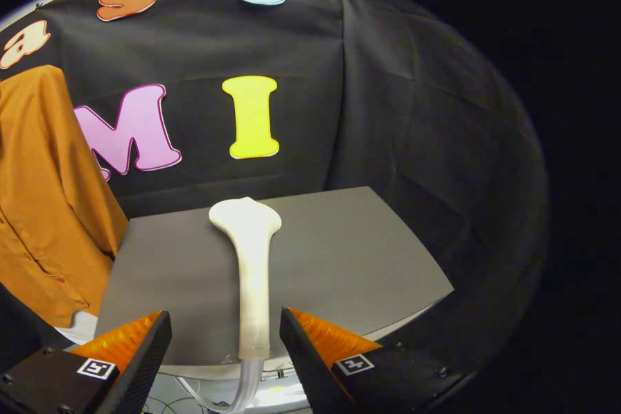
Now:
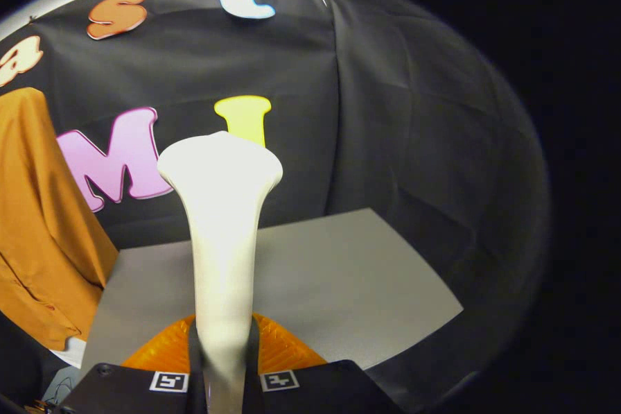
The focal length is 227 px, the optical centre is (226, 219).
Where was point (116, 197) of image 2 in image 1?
[123, 170]
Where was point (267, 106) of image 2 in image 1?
[273, 86]
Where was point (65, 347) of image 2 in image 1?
[71, 323]
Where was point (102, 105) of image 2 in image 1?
[110, 82]
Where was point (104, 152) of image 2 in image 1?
[112, 126]
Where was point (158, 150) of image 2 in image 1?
[165, 124]
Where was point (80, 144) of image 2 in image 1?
[88, 119]
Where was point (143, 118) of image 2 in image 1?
[151, 94]
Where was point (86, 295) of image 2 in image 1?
[98, 265]
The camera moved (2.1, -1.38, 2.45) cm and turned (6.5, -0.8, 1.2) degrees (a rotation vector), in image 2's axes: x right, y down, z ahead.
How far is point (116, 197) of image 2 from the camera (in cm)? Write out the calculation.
Same point in image 1: (123, 170)
Lens distortion: too large to triangulate
Estimated depth ≈ 65.9 cm
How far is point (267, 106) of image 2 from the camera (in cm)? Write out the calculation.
Same point in image 1: (273, 86)
Lens distortion: too large to triangulate
Estimated depth ≈ 59.0 cm
